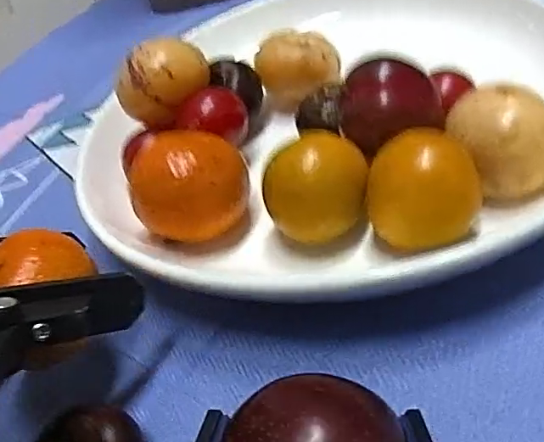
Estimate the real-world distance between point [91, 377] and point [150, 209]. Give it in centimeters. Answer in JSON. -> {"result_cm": 6.7}
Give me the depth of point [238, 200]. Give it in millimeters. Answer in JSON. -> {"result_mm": 193}
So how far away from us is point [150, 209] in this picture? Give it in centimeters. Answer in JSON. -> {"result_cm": 19.1}
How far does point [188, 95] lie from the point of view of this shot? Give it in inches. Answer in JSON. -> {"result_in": 8.7}
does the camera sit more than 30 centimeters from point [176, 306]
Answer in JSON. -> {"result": false}
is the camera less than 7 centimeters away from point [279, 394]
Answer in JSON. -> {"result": false}
